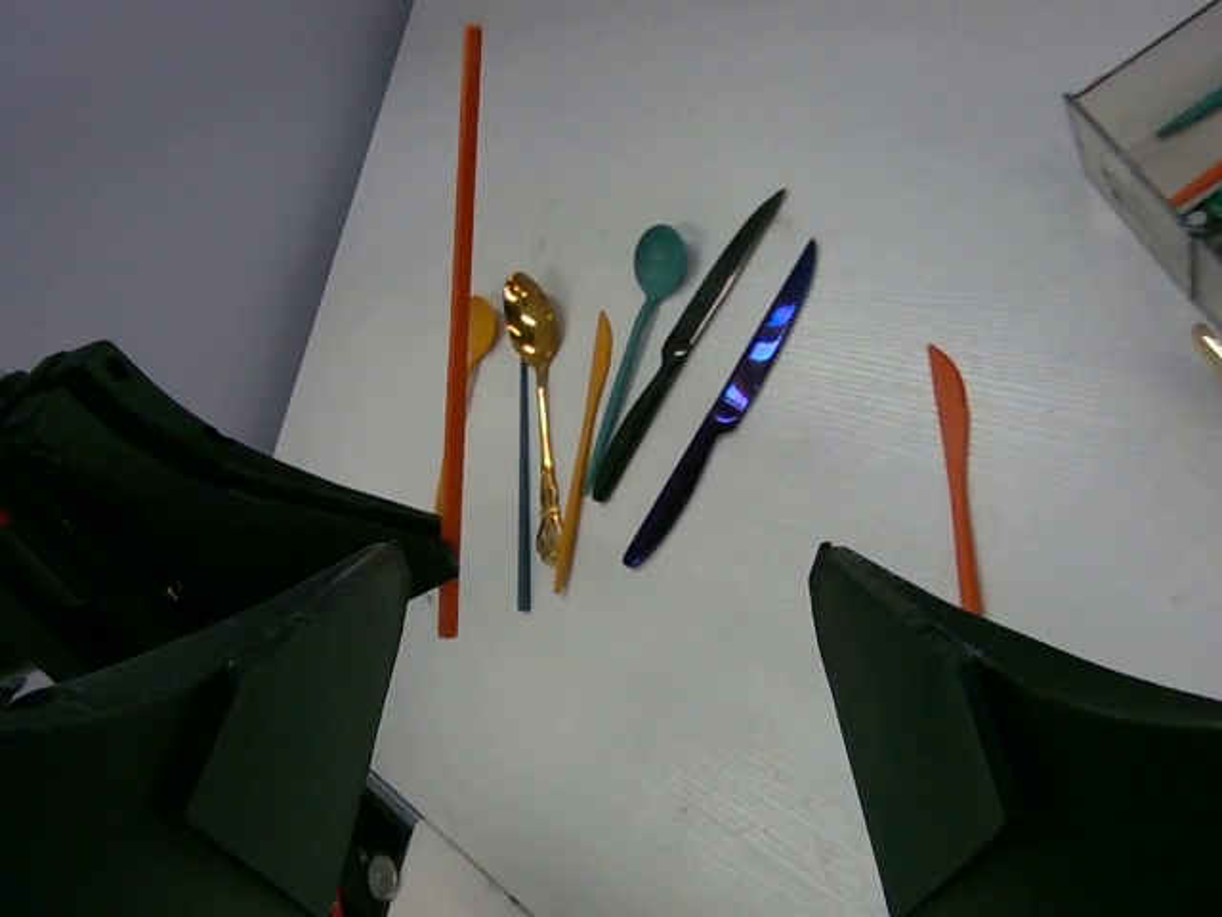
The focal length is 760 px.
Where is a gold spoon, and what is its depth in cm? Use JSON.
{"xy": [531, 325], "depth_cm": 51.7}
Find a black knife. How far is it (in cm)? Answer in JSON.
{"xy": [684, 333], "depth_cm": 45.8}
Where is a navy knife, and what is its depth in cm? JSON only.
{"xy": [722, 419], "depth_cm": 43.0}
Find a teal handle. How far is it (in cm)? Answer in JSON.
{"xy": [642, 319], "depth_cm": 47.7}
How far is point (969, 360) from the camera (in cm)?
35.8
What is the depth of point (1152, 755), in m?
0.06
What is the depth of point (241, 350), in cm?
73.0
